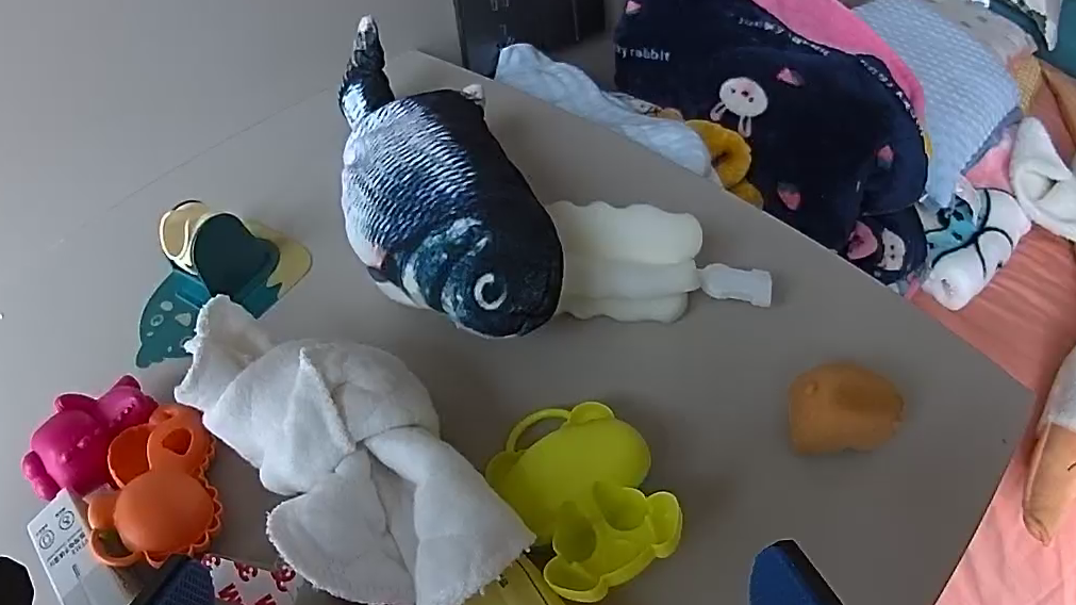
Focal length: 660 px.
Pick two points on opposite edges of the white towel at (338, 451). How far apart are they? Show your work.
Actual span ≈ 6.0 cm
Edge pixels: (279, 494), (424, 389)
Apparent span = √((424 - 279)² + (494 - 389)²) = 179 px
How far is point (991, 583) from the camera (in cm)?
56.3
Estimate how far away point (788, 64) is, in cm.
43.9
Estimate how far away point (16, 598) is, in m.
0.129
